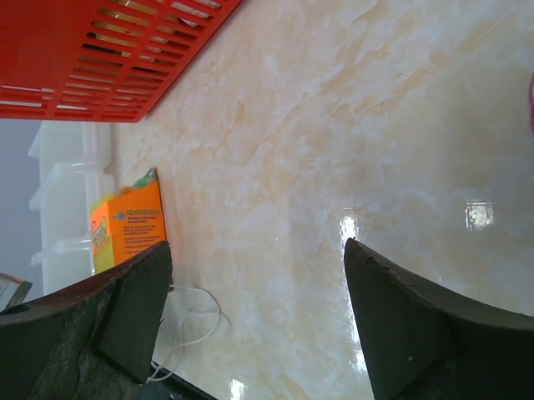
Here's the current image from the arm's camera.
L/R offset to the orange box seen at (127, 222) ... 15.6 centimetres left
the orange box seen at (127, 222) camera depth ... 37.3 centimetres
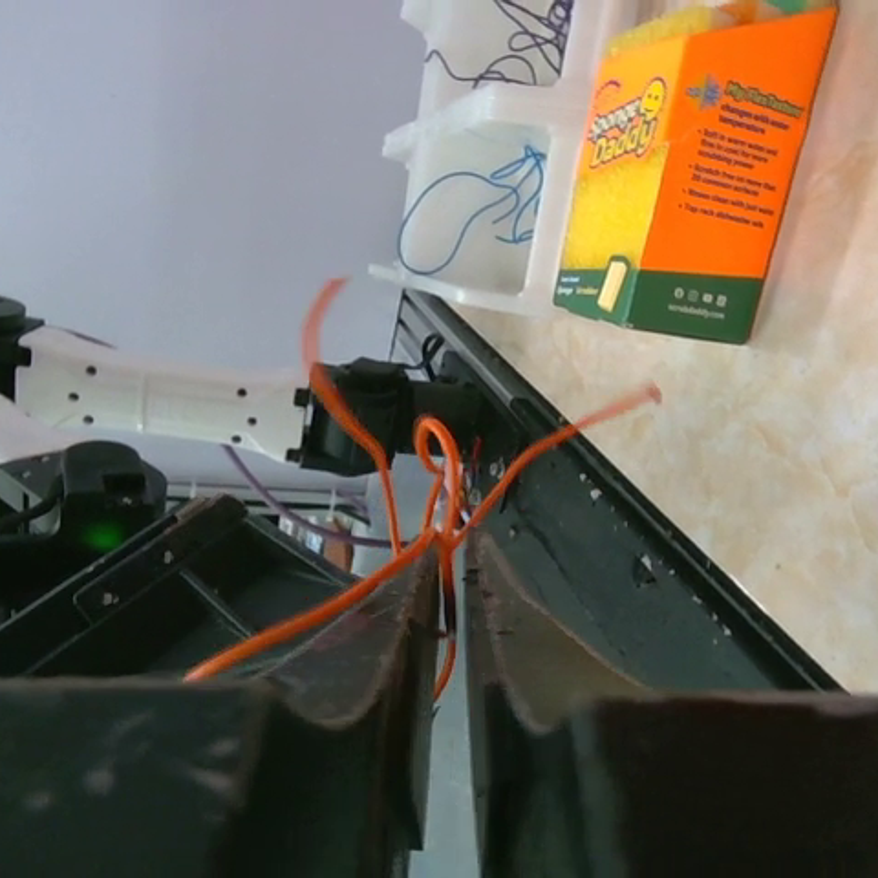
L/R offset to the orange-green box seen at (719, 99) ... 10.2 centimetres right
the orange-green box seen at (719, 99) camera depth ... 27.9 centimetres
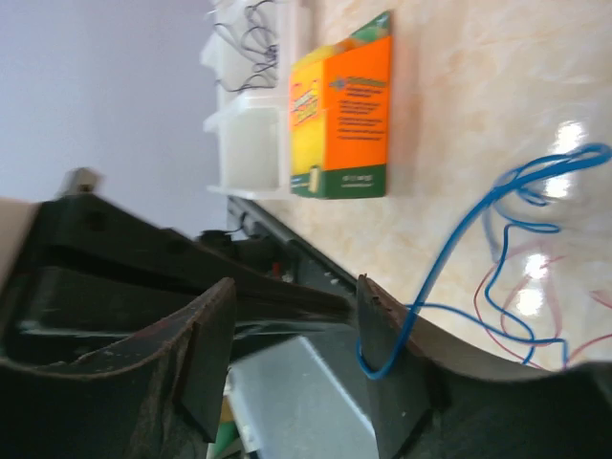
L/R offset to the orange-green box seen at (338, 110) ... 3.1 centimetres right
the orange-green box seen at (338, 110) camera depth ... 30.7 centimetres
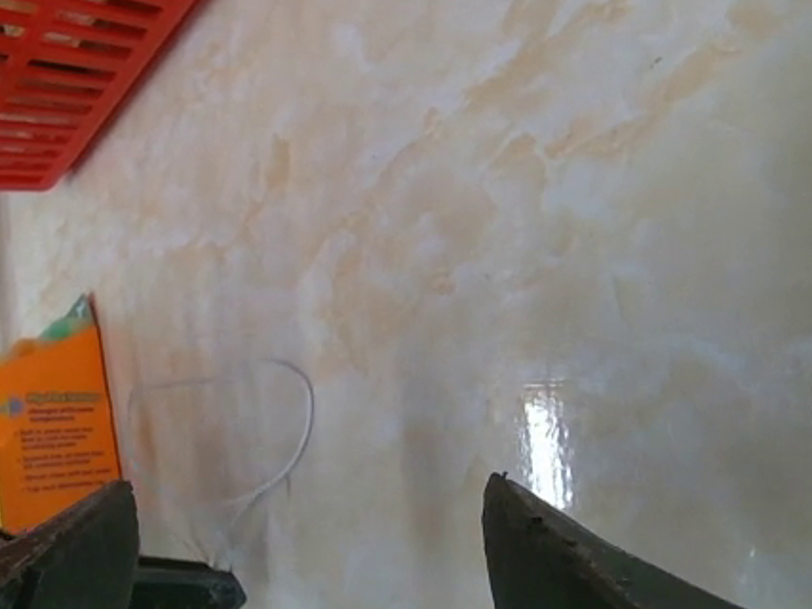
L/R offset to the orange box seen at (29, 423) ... 14.7 centimetres left
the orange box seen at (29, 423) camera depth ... 37.3 centimetres
